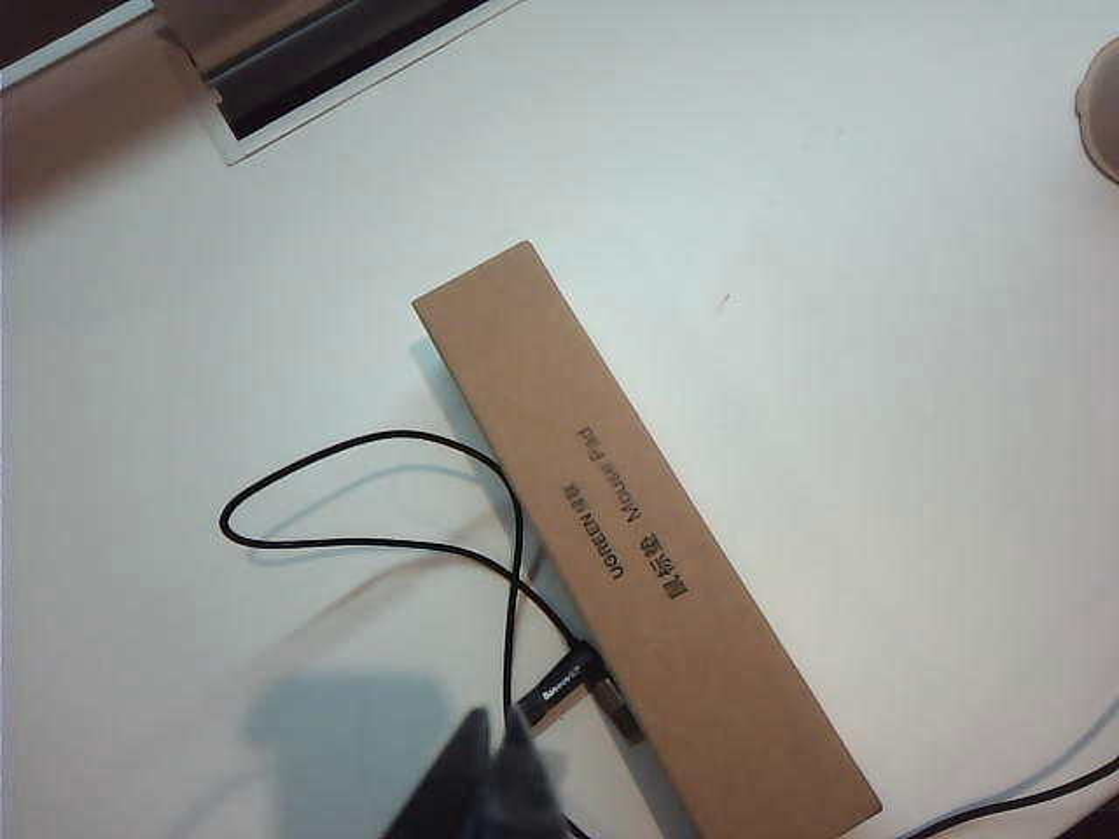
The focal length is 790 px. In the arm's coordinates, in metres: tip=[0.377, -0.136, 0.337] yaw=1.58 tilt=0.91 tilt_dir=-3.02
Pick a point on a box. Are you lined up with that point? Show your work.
Box: pixel (639, 560)
Where the gripper would land, going straight down: (646, 754)
Error right in the image ≈ 0.003 m
Error up in the image ≈ 0.076 m
Image right, in the arm's axes = (cos(yaw), sin(yaw)) = (cos(1.58), sin(1.58)) = (-0.009, 1.000)
Image up, in the arm's axes = (-sin(yaw), cos(yaw)) = (-1.000, -0.009)
Move = error right × image right + error up × image up = 0.003 × (-0.009, 1.000) + 0.076 × (-1.000, -0.009) = (-0.076, 0.002) m
New position = tip + move = (0.377, -0.136) + (-0.076, 0.002) = (0.301, -0.134) m
Distance to move = √((-0.076)² + 0.002²) = 0.076 m
Lined up (within 0.02 m)? 0.076 ≥ 0.02, so no
